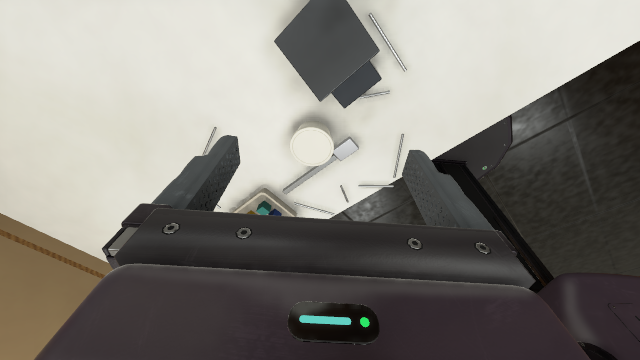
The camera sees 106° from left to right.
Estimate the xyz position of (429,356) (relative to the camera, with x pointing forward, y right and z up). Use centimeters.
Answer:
(4.7, 2.1, -3.4)

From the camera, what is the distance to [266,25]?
0.436m

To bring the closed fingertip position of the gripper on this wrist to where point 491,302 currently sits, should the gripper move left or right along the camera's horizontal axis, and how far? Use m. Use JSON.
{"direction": "right", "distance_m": 0.039}

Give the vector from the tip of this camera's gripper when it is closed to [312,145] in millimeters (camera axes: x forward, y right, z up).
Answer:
(354, -18, 57)

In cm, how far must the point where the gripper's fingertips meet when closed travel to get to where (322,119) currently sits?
39.2

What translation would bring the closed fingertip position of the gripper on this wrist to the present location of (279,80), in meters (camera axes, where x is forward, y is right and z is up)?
(0.329, -0.084, 0.185)

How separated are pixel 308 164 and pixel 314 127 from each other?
9.0cm

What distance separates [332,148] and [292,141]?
0.086 metres

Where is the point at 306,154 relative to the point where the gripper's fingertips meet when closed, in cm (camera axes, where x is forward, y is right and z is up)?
(36.8, -3.2, 4.0)

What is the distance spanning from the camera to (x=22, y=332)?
3.264 ft

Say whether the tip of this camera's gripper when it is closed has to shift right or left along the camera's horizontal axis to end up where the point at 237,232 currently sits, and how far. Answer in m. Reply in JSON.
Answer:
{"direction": "left", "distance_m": 0.026}

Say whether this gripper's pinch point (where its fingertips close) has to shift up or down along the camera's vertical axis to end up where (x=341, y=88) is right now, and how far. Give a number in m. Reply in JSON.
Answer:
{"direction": "up", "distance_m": 0.141}

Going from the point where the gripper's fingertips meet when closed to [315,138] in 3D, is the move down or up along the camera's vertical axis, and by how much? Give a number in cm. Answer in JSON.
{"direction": "up", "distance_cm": 7.0}

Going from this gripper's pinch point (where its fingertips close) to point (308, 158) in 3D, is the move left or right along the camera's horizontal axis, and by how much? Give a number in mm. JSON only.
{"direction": "left", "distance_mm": 28}

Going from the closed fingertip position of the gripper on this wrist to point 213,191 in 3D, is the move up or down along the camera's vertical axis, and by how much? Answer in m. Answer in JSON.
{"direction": "down", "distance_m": 0.022}

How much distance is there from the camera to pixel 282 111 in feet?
1.741

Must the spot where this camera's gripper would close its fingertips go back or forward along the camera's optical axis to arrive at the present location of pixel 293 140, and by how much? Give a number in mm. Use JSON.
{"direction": "forward", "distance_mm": 348}

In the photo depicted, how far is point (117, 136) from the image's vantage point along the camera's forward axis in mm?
588

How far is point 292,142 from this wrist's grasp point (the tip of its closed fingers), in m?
0.361

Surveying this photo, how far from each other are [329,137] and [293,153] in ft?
0.286
